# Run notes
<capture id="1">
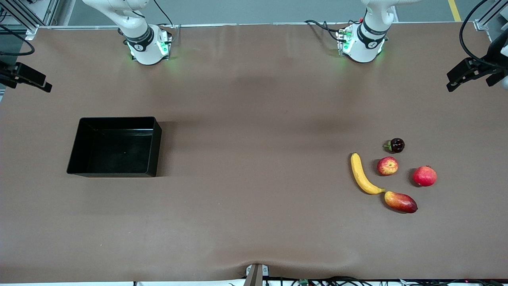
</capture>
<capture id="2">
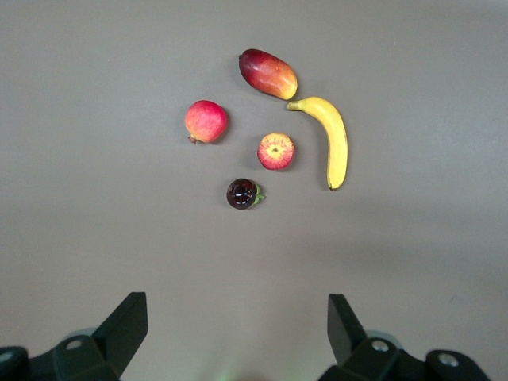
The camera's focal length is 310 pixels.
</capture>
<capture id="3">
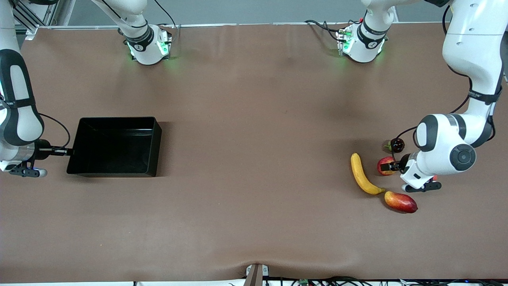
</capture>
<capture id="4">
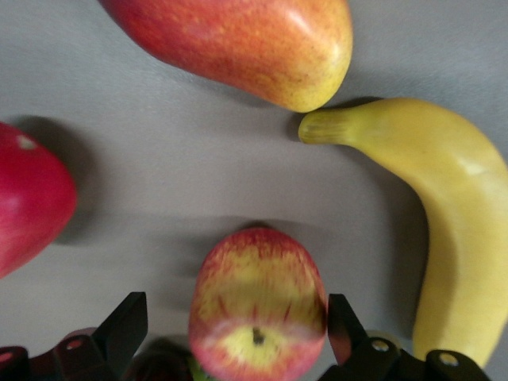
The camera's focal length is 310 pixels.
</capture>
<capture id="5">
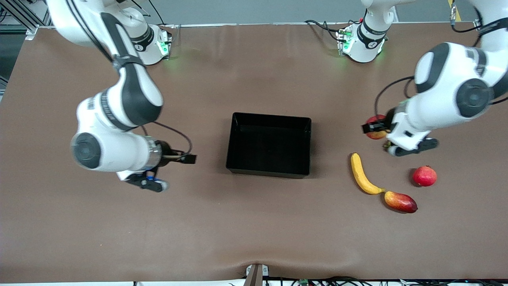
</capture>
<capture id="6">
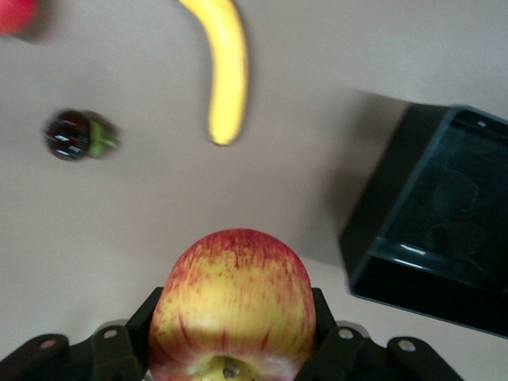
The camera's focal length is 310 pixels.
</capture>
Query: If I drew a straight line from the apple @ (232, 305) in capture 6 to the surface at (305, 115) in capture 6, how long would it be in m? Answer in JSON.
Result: {"result_m": 0.324}
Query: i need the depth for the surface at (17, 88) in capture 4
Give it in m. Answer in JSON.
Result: {"result_m": 0.163}
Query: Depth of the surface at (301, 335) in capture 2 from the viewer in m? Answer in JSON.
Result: {"result_m": 0.672}
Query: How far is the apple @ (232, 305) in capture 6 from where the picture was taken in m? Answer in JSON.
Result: {"result_m": 0.103}
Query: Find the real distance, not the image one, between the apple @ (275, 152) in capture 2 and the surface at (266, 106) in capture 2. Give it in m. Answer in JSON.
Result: {"result_m": 0.114}
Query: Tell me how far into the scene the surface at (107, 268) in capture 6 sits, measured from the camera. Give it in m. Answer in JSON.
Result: {"result_m": 0.484}
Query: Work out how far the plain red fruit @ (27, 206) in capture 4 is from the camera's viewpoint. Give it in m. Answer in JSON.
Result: {"result_m": 0.132}
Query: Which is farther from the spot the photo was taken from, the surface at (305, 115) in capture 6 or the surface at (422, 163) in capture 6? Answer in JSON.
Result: {"result": "surface at (305, 115) in capture 6"}
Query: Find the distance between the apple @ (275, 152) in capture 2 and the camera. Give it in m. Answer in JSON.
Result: {"result_m": 0.564}
